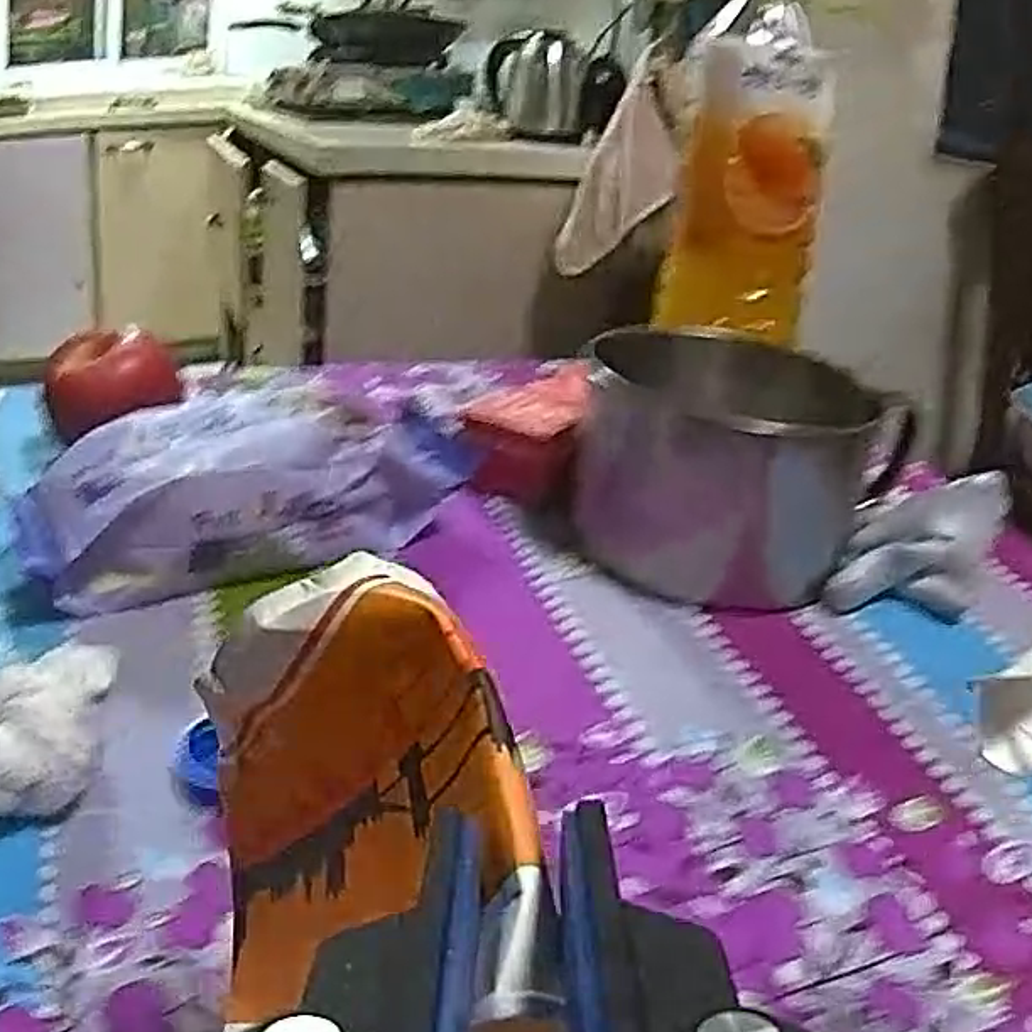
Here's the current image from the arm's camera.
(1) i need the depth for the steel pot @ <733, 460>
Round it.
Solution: 41 cm, roughly.
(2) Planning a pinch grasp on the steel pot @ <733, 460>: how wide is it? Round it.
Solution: Probably around 13 cm.
